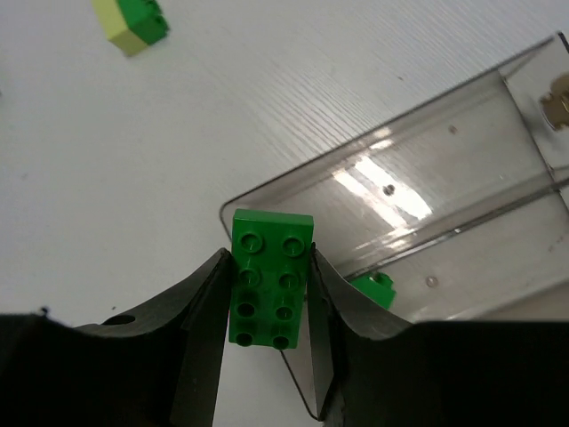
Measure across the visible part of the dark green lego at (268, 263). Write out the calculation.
Actual size ≈ 6.0 cm
Edges: (261, 345), (274, 211)
Apparent size = √((274 - 261)² + (345 - 211)²) = 135 px
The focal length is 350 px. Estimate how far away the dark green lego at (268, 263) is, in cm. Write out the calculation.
Depth = focal length · actual size / apparent size = 350 · 6.0 / 135 = 15.6 cm
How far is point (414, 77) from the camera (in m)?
0.264
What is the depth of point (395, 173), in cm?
26.9
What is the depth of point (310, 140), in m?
0.279
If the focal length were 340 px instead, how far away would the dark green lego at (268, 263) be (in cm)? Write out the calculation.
Depth = focal length · actual size / apparent size = 340 · 6.0 / 135 = 15.1 cm
